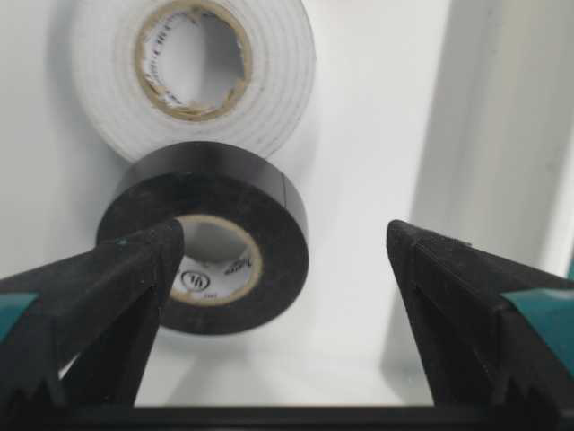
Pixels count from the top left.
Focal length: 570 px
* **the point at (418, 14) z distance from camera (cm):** 19.1
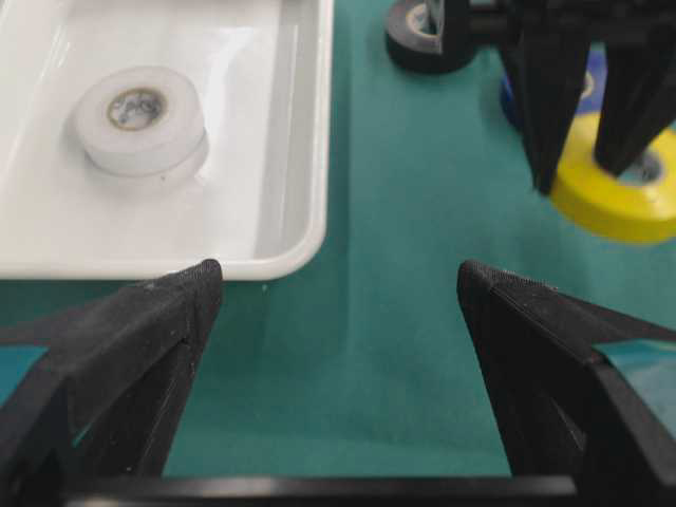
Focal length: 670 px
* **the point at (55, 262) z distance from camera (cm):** 33.4
